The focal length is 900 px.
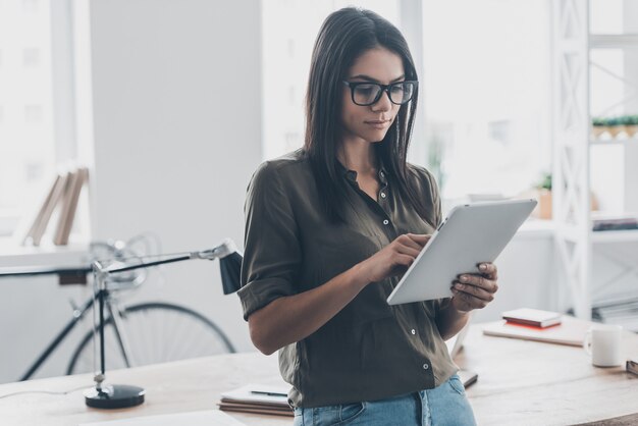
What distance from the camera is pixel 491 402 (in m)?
1.98

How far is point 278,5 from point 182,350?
163cm

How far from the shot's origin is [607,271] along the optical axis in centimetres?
445

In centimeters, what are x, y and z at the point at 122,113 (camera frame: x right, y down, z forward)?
(-79, -40, 363)

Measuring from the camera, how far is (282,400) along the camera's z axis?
1.93 meters

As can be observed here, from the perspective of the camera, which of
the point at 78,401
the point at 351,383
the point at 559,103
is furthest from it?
the point at 559,103

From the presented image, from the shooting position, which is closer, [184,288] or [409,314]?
[409,314]

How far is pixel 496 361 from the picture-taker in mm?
2326

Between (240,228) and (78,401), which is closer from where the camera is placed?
(78,401)

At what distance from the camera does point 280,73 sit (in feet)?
13.8

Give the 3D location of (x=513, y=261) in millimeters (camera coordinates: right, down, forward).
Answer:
(933, 233, 4336)

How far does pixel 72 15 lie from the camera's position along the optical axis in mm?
3865

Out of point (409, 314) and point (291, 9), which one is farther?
point (291, 9)

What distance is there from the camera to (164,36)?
3666 millimetres

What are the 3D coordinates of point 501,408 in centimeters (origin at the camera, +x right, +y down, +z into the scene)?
(39, 42, 193)

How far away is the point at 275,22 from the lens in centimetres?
419

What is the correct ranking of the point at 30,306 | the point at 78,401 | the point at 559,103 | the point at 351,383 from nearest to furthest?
the point at 351,383
the point at 78,401
the point at 30,306
the point at 559,103

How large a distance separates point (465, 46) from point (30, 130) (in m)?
2.13

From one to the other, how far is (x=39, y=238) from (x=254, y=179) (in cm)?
233

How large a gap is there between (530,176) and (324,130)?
3.25 metres

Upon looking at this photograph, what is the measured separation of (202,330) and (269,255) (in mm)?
2389

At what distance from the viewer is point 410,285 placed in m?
1.48

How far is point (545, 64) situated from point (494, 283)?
10.7 feet
